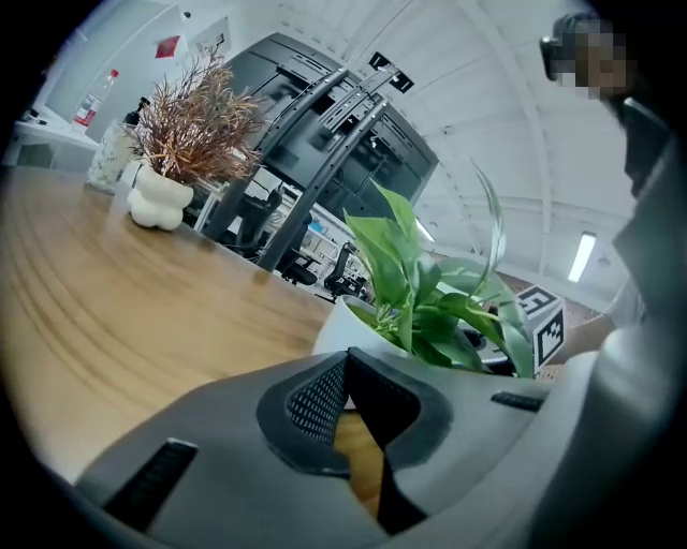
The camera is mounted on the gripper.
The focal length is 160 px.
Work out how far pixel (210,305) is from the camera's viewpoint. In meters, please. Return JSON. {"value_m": 0.144}
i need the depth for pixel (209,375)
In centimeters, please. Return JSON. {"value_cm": 8.2}
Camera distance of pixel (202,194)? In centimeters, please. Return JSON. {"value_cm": 143.6}
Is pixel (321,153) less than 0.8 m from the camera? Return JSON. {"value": true}
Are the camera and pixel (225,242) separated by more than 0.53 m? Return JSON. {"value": true}
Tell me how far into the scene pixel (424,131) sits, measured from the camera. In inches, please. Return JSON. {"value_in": 64.3}
